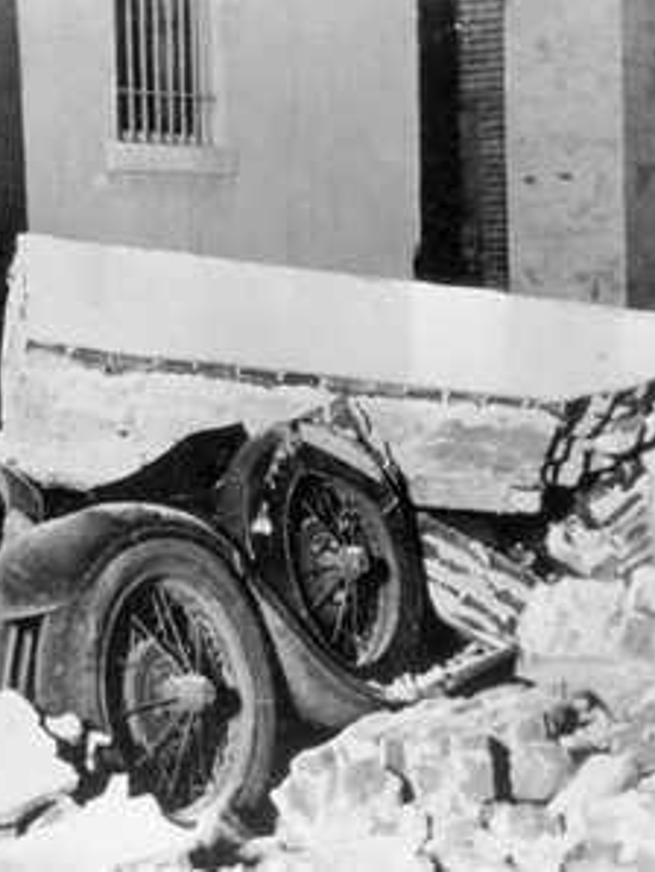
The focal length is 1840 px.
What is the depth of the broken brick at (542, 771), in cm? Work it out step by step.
Edge pixels: (510, 768), (574, 768)
Actual size ~ 19.4 cm
Size in pixels = 574 - 510 = 64 px
Depth = focal length * actual size / size in pixels = 1840 * 19.4 / 64 = 557.8 cm
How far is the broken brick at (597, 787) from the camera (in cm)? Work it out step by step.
Edge pixels: (546, 807), (637, 773)
Actual size ~ 29.0 cm
Size in pixels = sqrt((637 - 546)**2 + (807 - 773)**2) = 97 px
Depth = focal length * actual size / size in pixels = 1840 * 29.0 / 97 = 550.1 cm
